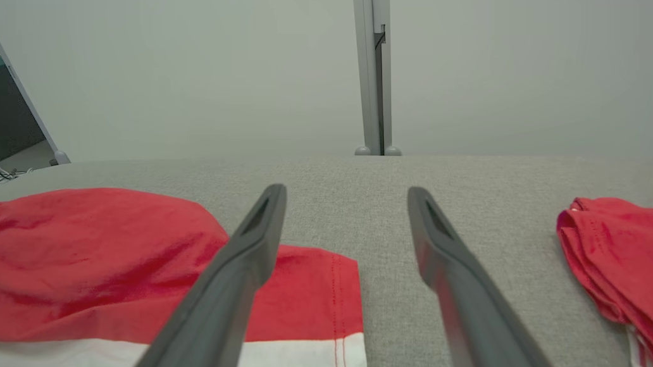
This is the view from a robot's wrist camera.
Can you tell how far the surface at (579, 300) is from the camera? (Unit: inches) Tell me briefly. From where the picture was taken, the surface at (579, 300) is about 7.2 inches away.
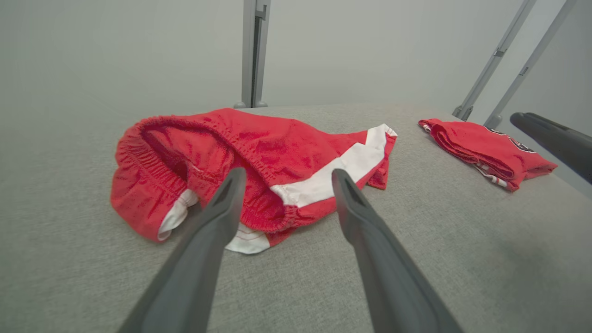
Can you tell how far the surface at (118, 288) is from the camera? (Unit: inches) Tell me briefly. From where the picture was taken, the surface at (118, 288) is about 5.8 inches away.
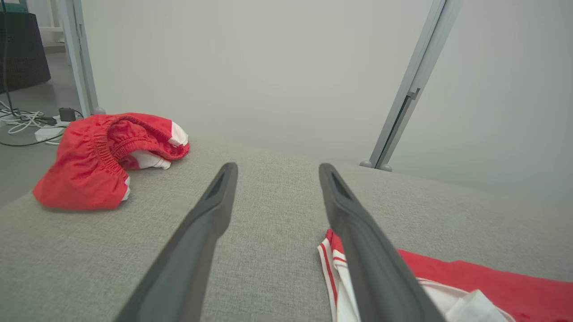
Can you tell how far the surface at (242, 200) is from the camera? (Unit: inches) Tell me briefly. From where the picture was taken, the surface at (242, 200) is about 11.3 inches away.
